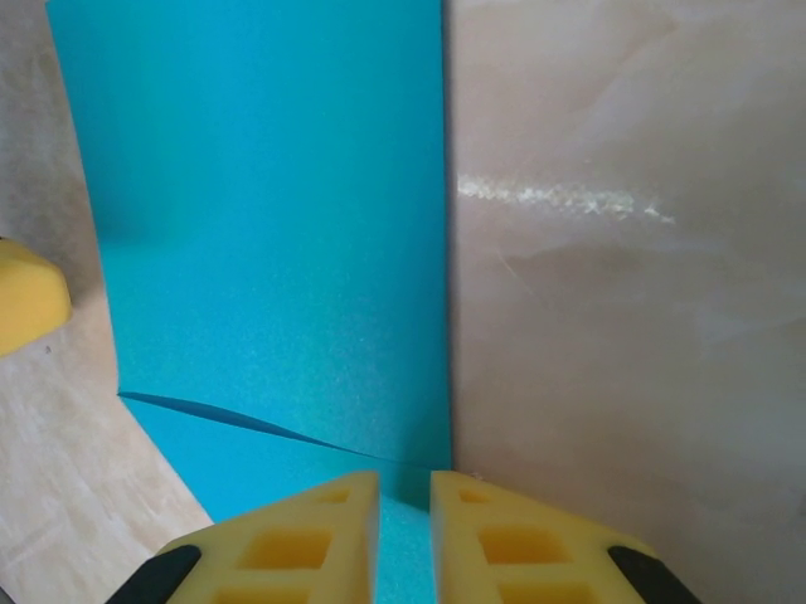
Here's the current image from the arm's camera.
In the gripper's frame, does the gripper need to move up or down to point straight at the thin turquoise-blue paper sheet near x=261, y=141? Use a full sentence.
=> For pointing at the thin turquoise-blue paper sheet near x=261, y=141, the required vertical shift in the gripper's frame is up.
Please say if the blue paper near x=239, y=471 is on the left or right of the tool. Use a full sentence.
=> Measured against the claw, the blue paper near x=239, y=471 lies left.
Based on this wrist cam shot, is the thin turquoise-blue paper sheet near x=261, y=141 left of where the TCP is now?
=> yes
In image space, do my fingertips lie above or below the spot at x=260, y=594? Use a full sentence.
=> In the photo, the fingertips are above the spot at x=260, y=594.
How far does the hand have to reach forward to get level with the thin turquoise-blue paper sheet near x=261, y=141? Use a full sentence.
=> The gripper's remaining advance to be level with the thin turquoise-blue paper sheet near x=261, y=141 is 1.6in.
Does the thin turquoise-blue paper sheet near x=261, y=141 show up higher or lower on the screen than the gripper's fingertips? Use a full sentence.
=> In the 2D image, the thin turquoise-blue paper sheet near x=261, y=141 appears higher than the gripper's fingertips.
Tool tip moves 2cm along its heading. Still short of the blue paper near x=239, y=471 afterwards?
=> yes
